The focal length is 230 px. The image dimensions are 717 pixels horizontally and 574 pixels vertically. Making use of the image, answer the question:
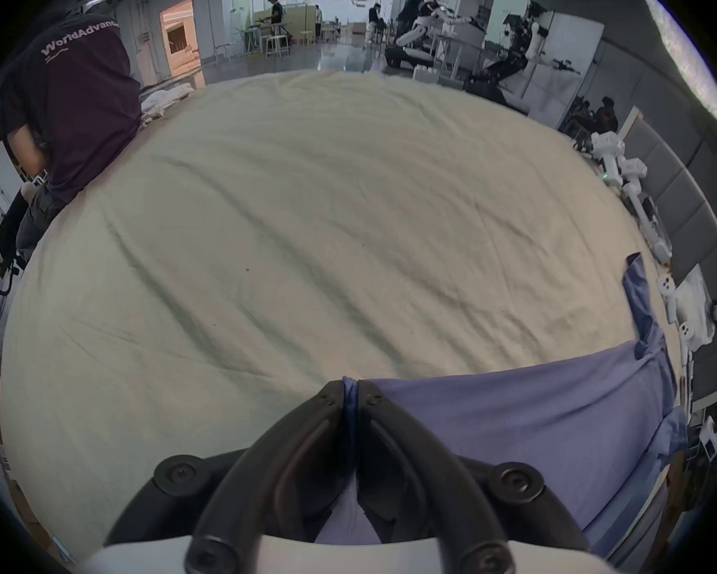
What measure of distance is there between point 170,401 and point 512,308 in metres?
0.268

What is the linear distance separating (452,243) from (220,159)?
279mm

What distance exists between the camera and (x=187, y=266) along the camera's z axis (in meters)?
0.156

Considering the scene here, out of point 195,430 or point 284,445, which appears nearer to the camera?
point 284,445

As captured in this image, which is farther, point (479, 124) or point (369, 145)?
point (479, 124)

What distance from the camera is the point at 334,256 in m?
0.171

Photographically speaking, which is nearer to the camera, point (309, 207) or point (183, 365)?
point (183, 365)

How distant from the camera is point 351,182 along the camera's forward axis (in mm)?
213

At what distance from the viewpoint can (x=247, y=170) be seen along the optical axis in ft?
0.702

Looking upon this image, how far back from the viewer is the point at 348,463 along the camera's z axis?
0.090 meters

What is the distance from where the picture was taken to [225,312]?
0.143 meters

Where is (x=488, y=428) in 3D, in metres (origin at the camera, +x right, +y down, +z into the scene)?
(0.097, 0.104, 0.134)

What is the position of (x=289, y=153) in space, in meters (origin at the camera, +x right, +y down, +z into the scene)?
(-0.080, -0.155, 0.232)

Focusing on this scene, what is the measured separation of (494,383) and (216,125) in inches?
19.49

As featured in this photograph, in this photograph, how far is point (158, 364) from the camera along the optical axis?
0.119m

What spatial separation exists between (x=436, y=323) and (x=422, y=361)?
29 millimetres

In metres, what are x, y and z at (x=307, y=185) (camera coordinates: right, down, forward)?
(-0.049, -0.098, 0.206)

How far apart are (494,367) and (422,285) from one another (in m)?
0.082

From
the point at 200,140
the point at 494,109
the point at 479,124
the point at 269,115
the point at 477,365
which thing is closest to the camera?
the point at 477,365

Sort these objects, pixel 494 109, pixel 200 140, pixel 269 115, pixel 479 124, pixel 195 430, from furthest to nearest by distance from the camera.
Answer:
pixel 494 109, pixel 479 124, pixel 269 115, pixel 200 140, pixel 195 430

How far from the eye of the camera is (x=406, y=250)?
0.180 m

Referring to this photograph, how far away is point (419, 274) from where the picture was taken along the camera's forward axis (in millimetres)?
171

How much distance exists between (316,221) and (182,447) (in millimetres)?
199
